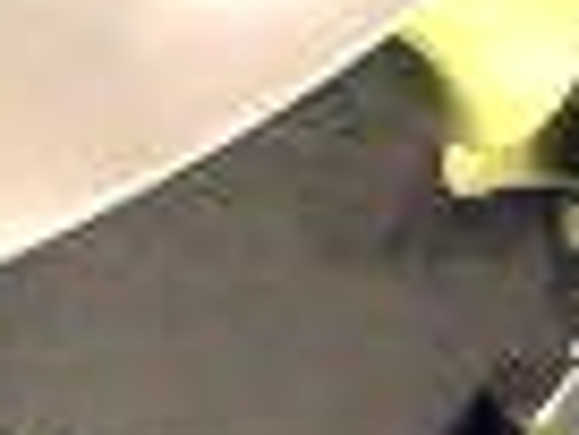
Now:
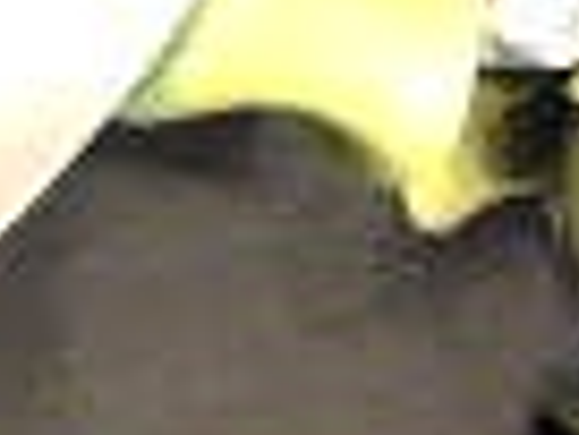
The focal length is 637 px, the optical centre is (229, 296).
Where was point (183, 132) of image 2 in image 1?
hidden
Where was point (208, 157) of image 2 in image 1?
hidden
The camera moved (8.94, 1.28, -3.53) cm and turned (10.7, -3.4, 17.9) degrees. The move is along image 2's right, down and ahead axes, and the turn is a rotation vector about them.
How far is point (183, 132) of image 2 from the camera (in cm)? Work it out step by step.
Same point in image 1: hidden, so can't triangulate
Estimated depth ≈ 114.6 cm
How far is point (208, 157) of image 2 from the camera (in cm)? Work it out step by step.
Same point in image 1: hidden, so can't triangulate
Estimated depth ≈ 119.5 cm
